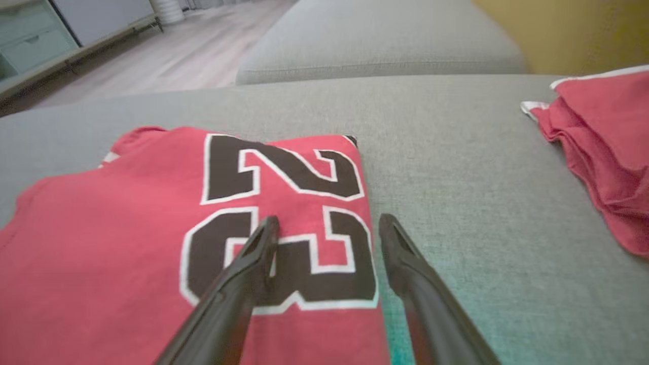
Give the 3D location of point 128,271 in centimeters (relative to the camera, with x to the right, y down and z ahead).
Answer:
(-8.0, 2.8, 9.9)

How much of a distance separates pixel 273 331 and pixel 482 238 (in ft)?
0.37

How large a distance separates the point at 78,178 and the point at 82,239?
2.35 inches

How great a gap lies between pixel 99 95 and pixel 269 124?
1.84 meters

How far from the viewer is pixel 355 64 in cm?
42.7

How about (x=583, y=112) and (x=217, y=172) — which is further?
(x=583, y=112)

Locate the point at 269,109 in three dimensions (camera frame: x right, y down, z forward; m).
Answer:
(-0.053, -0.090, 0.242)

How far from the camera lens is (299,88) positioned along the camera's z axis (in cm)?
27.8

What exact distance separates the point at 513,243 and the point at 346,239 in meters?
0.09

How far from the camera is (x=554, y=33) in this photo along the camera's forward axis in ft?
1.25

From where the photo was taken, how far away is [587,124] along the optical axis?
0.497 feet

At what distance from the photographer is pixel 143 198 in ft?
0.40

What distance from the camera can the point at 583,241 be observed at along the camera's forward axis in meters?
0.12

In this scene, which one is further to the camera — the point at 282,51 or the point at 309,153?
the point at 282,51

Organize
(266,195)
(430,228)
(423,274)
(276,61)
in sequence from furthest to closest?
1. (276,61)
2. (430,228)
3. (266,195)
4. (423,274)

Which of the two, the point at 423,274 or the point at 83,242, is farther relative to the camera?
the point at 83,242

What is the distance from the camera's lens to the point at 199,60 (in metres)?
1.60

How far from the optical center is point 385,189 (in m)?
0.15

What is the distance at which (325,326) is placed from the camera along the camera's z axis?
0.271ft

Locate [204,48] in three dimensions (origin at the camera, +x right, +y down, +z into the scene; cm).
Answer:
(-87.1, -111.8, 177.9)

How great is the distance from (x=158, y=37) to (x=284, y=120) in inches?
113.49

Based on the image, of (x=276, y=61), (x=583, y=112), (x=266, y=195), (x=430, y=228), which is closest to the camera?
(x=266, y=195)
